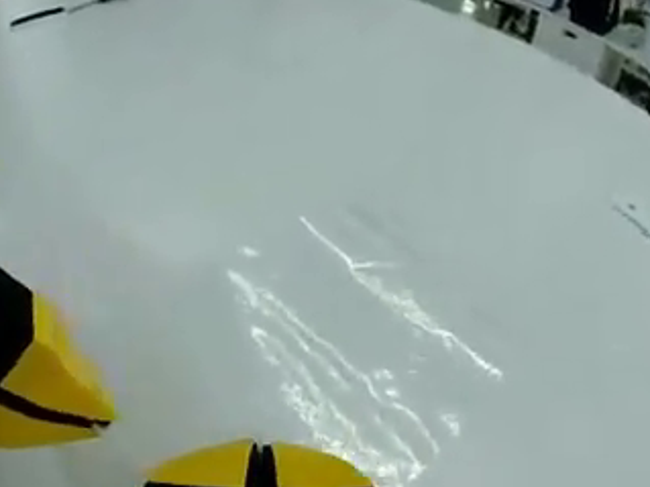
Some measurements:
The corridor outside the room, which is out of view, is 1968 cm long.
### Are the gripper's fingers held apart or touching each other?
The gripper's fingers are held apart.

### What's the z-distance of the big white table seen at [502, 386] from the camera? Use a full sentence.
The scene depth at the big white table seen at [502, 386] is 218 millimeters.

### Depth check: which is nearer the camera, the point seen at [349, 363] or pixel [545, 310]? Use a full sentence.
Checking the point seen at [349, 363] against pixel [545, 310], the one with less depth is the point seen at [349, 363].

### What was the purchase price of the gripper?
The photograph cannot show its price.

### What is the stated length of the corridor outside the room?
1968 cm

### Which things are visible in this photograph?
A broad white surface, shiny streaks resembling clear plastic, two yellow and black gripper fingers, and a cluttered background are visible.

